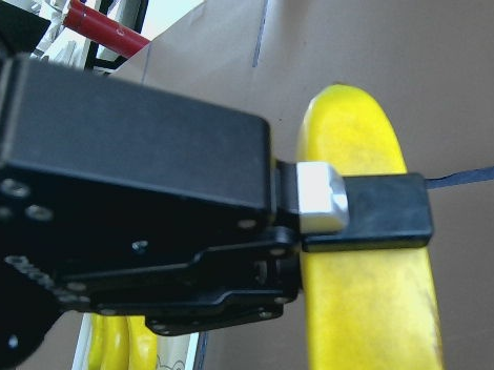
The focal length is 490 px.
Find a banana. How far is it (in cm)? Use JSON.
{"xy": [143, 341], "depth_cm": 63.4}
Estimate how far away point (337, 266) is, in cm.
13.8
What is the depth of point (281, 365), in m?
0.468
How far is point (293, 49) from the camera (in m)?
0.583
